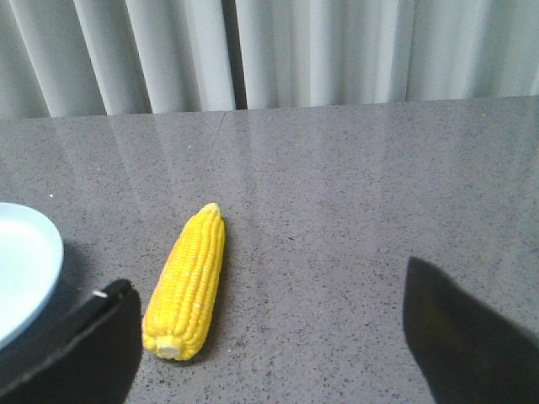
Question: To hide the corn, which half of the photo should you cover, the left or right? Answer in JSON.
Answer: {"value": "left"}

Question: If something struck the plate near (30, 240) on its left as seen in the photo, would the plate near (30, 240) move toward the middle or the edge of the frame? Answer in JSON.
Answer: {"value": "the middle"}

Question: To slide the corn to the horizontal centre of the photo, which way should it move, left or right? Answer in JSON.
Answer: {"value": "right"}

